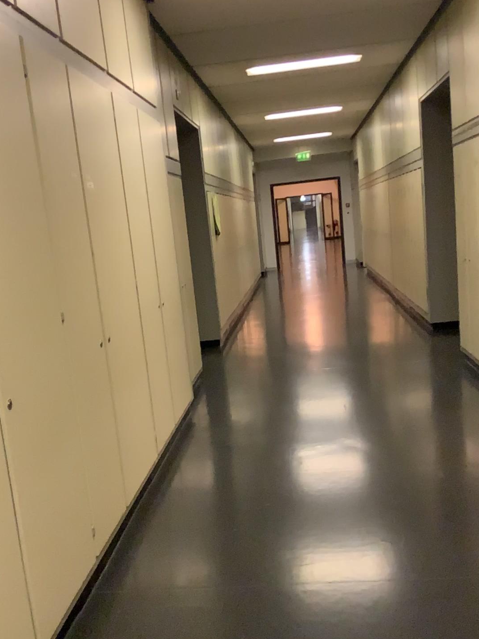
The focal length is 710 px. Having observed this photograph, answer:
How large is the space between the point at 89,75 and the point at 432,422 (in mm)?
2888

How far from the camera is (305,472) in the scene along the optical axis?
3893mm

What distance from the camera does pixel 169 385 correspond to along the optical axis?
4712 millimetres

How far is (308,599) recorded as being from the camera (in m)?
2.61

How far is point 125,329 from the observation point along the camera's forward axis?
354 centimetres

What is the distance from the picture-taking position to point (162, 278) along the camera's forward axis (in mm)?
4670

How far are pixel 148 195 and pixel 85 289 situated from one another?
5.44 ft

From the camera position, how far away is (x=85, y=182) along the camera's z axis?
3.14 metres

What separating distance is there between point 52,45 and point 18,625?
2167mm

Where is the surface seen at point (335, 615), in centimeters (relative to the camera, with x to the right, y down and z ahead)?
(34, 105, 248)

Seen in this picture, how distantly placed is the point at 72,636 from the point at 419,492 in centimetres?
181

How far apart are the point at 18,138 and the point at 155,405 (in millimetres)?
2127

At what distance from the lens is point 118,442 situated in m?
3.31

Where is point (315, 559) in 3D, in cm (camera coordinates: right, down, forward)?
(32, 100, 291)

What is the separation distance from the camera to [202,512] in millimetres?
3495

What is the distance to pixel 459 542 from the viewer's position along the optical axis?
2.93 meters

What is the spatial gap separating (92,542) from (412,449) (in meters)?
2.03

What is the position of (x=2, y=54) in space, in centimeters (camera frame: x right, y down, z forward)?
(-78, -87, 235)
